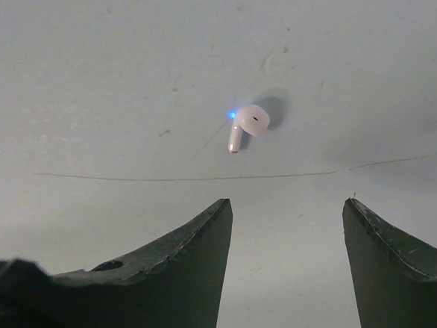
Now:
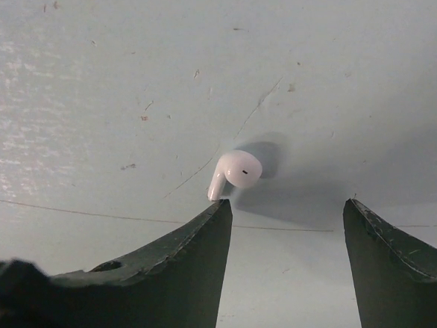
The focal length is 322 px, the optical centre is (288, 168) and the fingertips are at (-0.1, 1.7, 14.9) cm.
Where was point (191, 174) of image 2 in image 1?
[214, 133]
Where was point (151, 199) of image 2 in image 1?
[184, 159]
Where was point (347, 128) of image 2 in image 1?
[334, 77]
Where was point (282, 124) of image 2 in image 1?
[281, 80]
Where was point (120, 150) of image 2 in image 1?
[157, 119]
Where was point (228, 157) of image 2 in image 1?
[241, 110]
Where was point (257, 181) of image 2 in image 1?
[267, 130]
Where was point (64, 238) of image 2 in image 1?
[116, 204]
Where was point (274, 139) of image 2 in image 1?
[277, 93]
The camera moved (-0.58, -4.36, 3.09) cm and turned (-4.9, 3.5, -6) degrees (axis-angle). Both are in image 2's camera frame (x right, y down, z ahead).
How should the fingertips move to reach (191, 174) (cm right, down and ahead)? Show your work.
In image 1: (214, 133)
Lens distortion: small
With the camera's turn undone = (214, 133) rotated by (4.9, -3.5, 6) degrees = (197, 95)
Shift in y = 95 - 174 = -79 px
Pixels from centre = 95 - 168 = -73 px
Depth = (focal length * move down - pixels from centre * move ahead) / shift = (322 * (-4.36) - (-73) * 3.09) / (-79) = (-1403.92 - (-225.57)) / (-79) = -1178.35 / (-79) = 14.9 cm
Right of the camera = (x - centre x) * depth / focal length = (191 - 288) * 14.9 / 322 = -4.5 cm
Down from the camera = (y - centre y) * depth / focal length = (174 - 168) * 14.9 / 322 = 0.3 cm
From the fingertips = (right, down, depth) - fingertips = (-4.5, 0.3, 14.9) - (-0.1, 1.7, 14.9) = (-4.4, -1.4, 0.0) cm
Between the fingers? maybe
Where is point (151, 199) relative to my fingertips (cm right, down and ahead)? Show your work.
In image 1: (184, 159)
Lens distortion: small
With the camera's turn undone = (184, 159) rotated by (4.9, -3.5, 6) degrees = (164, 119)
Shift in y = 119 - 199 = -80 px
Pixels from centre = 119 - 168 = -49 px
Depth = (focal length * move down - pixels from centre * move ahead) / shift = (322 * (-4.36) - (-49) * 3.09) / (-80) = (-1403.92 - (-151.41)) / (-80) = -1252.51 / (-80) = 15.7 cm
Right of the camera = (x - centre x) * depth / focal length = (151 - 288) * 15.7 / 322 = -6.7 cm
Down from the camera = (y - centre y) * depth / focal length = (199 - 168) * 15.7 / 322 = 1.5 cm
From the fingertips = (right, down, depth) - fingertips = (-6.7, 1.5, 15.7) - (-0.1, 1.7, 14.9) = (-6.6, -0.2, 0.8) cm
Between the fingers? no
